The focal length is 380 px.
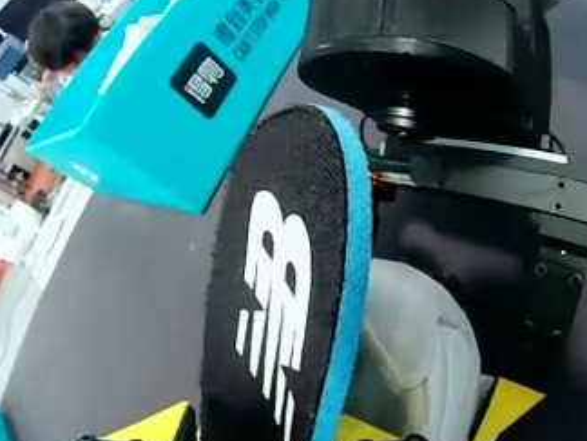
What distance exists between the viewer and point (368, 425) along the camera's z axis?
0.308ft

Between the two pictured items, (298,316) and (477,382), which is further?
(477,382)

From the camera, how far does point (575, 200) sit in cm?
9.8

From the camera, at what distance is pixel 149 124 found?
293 millimetres

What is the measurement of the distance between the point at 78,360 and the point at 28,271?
3.43 metres

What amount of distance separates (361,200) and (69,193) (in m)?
3.73

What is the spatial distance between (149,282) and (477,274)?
0.29 m

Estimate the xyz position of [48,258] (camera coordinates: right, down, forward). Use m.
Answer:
(-2.029, 0.278, 2.709)

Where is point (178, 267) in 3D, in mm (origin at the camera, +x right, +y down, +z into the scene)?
(-103, 42, 332)

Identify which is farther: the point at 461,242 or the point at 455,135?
the point at 461,242

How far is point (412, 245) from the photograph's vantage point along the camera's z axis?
0.22 m

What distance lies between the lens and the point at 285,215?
0.271 ft

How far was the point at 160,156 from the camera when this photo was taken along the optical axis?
12.03 inches

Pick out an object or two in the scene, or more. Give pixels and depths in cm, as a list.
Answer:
- insole (285,342): 7.7 cm

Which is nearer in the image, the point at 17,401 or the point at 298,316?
the point at 298,316

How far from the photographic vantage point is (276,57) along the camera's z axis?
1.252 ft

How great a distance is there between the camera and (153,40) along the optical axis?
281 millimetres

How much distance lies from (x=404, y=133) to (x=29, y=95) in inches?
224.89
